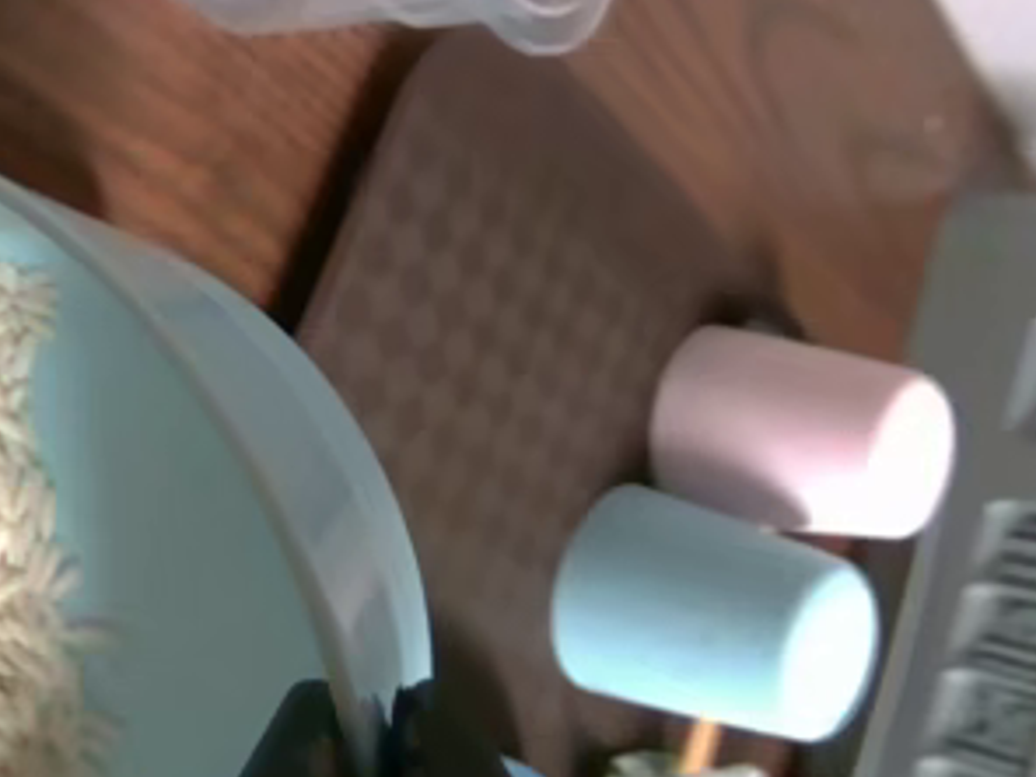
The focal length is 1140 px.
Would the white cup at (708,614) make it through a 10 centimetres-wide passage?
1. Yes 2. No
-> 1
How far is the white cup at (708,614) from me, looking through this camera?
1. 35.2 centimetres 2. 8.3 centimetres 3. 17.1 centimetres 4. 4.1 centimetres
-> 1
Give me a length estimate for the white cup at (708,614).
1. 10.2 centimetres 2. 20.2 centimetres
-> 1
